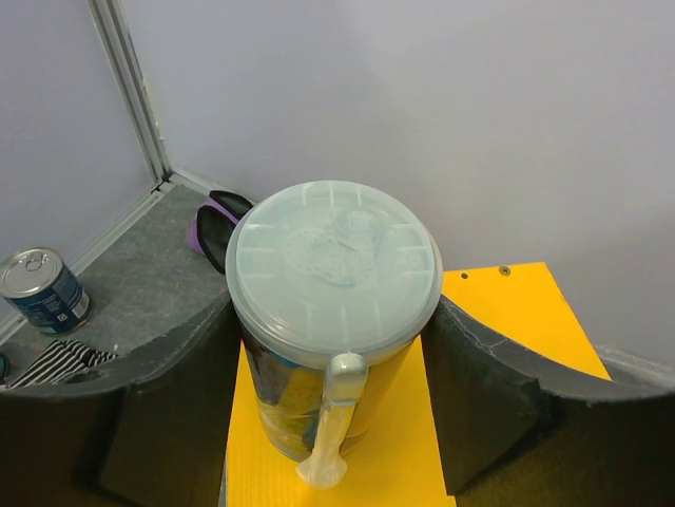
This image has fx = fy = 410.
gripper tip distance to the pale lid located at 333,269 (centimeters):
3.4
